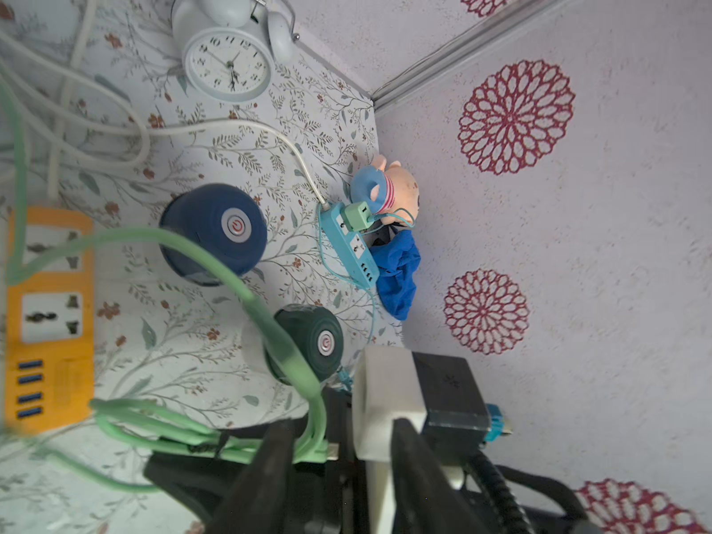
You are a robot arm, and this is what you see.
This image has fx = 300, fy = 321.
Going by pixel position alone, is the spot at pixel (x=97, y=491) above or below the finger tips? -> The spot at pixel (x=97, y=491) appears below the finger tips in the shot.
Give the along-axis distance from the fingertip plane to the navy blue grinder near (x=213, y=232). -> About 6.7 inches.
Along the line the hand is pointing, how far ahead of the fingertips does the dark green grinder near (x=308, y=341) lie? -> Approximately 7.2 inches.
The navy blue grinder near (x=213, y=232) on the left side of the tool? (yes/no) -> Yes.
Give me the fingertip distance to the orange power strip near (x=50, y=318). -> I'd put it at 10.3 inches.
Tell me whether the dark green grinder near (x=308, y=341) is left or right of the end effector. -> Easy: left.
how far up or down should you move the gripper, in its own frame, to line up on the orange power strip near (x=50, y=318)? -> Move the gripper 1.9 inches down.
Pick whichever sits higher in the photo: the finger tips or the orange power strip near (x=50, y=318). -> The orange power strip near (x=50, y=318) is higher in the photo.
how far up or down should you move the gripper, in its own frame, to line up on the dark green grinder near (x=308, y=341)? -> Move the gripper 4.8 inches down.
